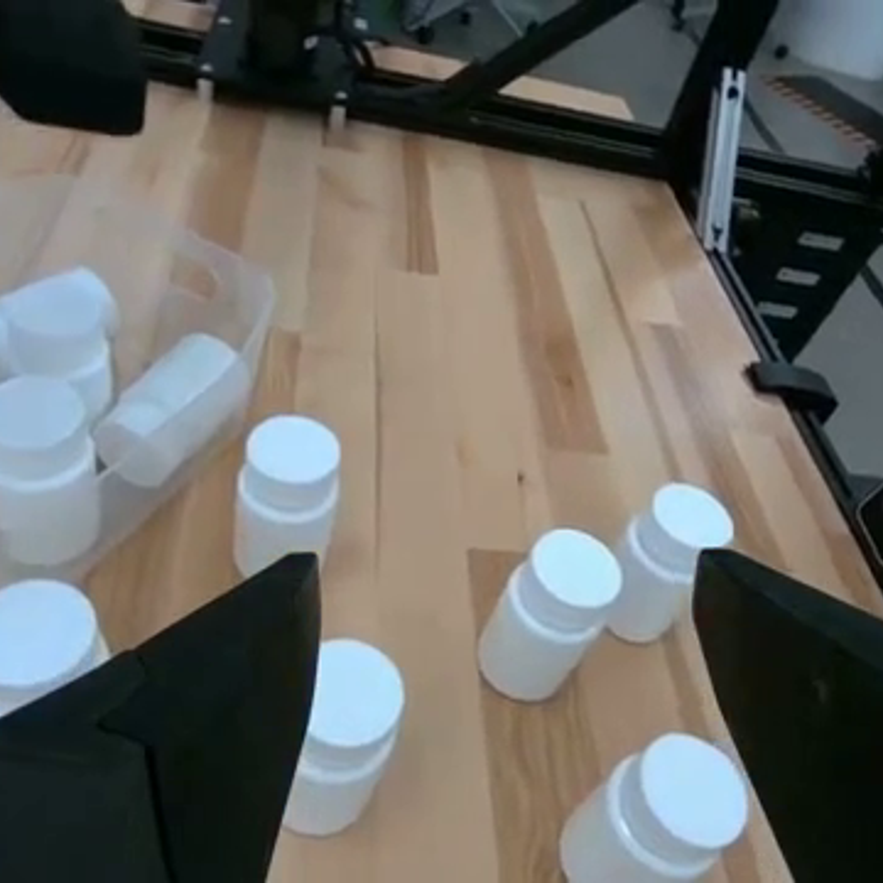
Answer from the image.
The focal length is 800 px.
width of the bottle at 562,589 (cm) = 4
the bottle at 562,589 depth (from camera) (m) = 0.29
